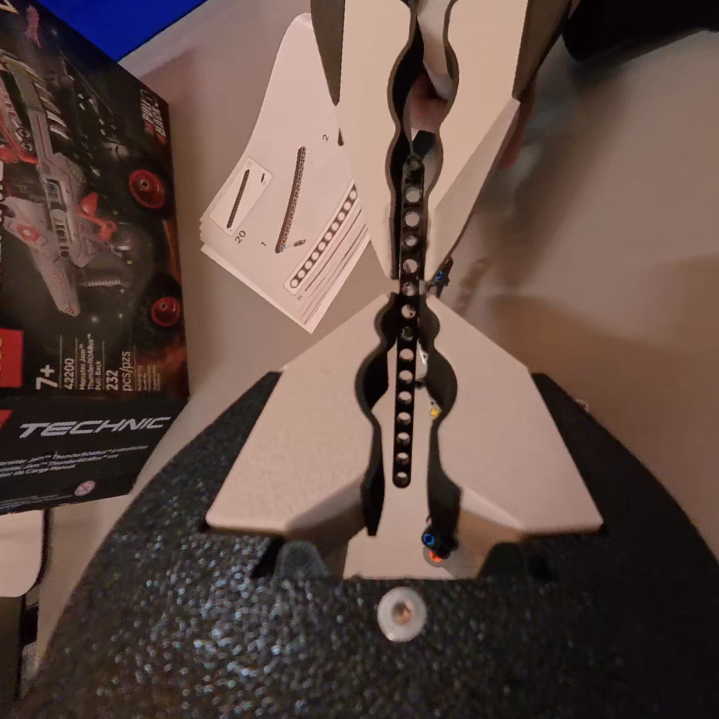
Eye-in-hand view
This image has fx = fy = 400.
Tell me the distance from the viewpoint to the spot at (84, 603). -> 0.061 metres
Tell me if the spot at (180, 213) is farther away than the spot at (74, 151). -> Yes
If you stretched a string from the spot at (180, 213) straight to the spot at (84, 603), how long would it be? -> 0.336 metres
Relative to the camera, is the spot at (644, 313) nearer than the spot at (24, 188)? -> Yes
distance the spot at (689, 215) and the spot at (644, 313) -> 0.055 metres
